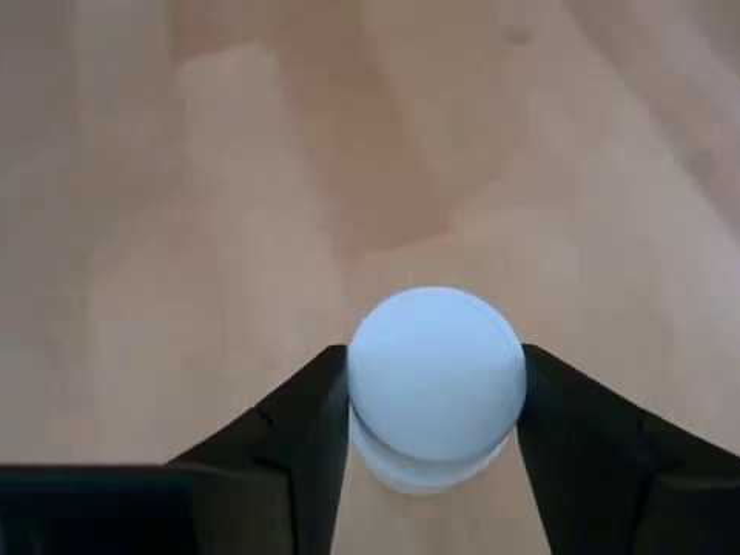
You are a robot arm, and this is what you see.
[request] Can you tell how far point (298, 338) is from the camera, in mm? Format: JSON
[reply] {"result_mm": 178}
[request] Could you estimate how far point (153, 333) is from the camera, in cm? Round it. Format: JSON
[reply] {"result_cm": 18}
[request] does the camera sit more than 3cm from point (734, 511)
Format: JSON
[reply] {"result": true}
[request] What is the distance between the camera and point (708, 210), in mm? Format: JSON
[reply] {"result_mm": 192}
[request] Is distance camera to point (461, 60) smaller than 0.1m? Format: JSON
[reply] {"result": false}
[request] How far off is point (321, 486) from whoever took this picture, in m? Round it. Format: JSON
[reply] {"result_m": 0.08}
